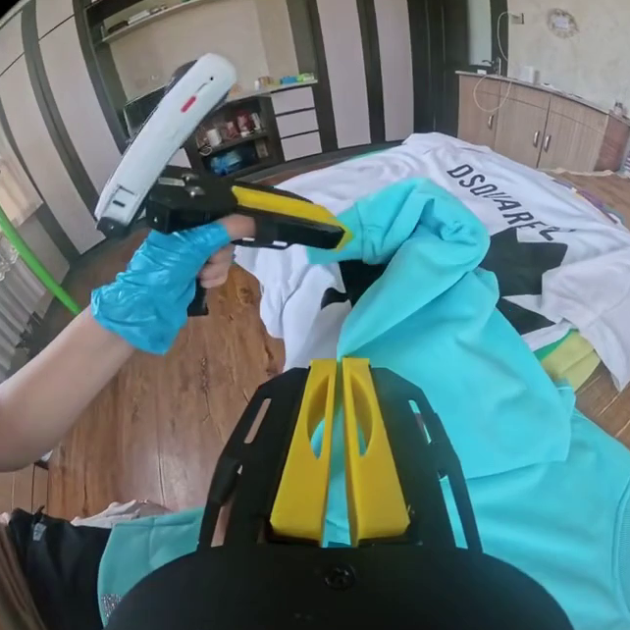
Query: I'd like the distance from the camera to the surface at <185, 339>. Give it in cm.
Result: 135.5
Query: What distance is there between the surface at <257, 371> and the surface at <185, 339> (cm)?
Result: 49.8
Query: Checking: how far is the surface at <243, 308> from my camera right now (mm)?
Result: 1410
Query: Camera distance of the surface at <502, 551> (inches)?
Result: 5.6
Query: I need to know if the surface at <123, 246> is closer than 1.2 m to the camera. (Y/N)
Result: N
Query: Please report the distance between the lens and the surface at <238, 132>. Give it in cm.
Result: 263.7
